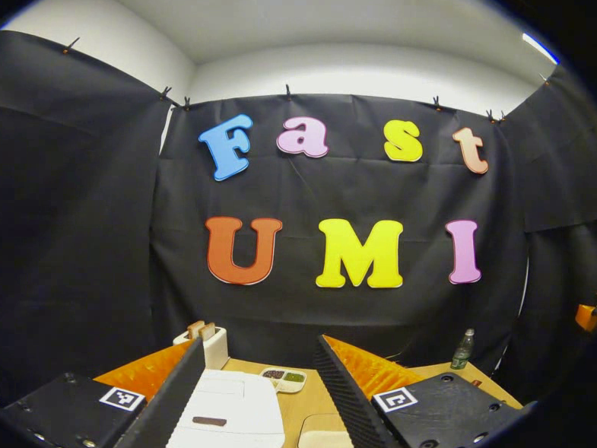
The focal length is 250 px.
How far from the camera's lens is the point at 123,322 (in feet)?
2.29

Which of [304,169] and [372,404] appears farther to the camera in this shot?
[304,169]

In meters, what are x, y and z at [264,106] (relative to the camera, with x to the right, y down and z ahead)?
(-0.150, -0.662, 1.059)

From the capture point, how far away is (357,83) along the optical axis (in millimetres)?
1147

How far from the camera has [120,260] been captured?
2.427 feet

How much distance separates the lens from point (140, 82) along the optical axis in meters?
0.78

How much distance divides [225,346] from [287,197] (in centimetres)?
68.6

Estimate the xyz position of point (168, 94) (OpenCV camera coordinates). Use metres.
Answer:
(-0.667, -0.811, 0.994)

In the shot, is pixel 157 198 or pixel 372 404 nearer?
pixel 372 404

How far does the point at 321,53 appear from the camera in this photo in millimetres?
1333

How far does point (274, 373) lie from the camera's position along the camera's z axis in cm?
66.4

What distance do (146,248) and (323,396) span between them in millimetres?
923

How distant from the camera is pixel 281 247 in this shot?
92.6cm

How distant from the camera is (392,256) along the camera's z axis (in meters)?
0.89

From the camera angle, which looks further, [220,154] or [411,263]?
[220,154]

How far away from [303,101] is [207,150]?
536 mm

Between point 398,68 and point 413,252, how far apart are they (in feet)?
4.25

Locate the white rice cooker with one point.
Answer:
(228, 427)

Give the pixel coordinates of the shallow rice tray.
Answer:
(324, 444)

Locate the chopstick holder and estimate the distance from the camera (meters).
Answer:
(211,341), 0.610 meters
